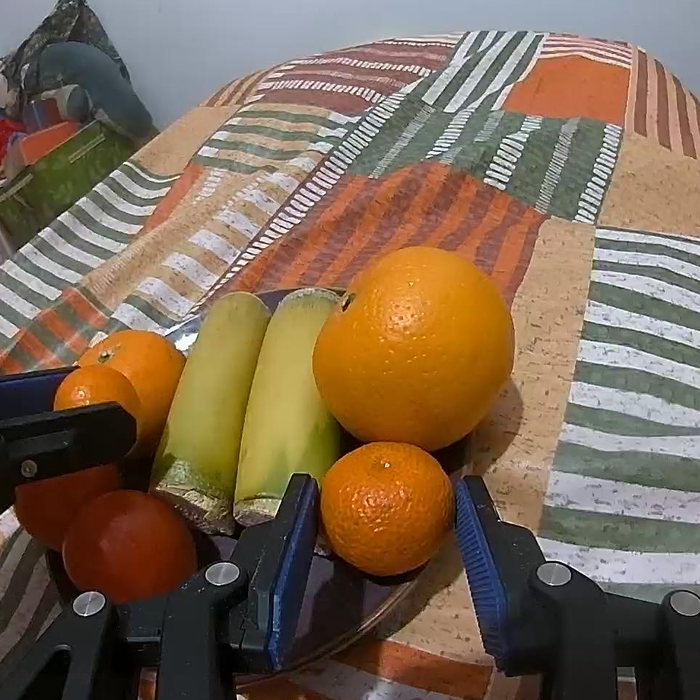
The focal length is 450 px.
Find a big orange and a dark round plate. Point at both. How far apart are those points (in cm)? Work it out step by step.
Big orange: at (414, 359), depth ~ 12.0 cm
Dark round plate: at (344, 603), depth ~ 11.8 cm
Difference across the image ~ 7.2 cm
Depth difference = 12.0 - 11.8 = 0.2 cm
Distance = sqrt(difference across the image**2 + depth difference**2) = sqrt(7.2**2 + 0.2**2) = 7.2 cm
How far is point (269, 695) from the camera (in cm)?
11.1
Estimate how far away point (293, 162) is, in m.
0.314
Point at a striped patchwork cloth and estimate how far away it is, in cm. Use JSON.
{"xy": [660, 438], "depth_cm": 14.0}
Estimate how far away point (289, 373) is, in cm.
16.2
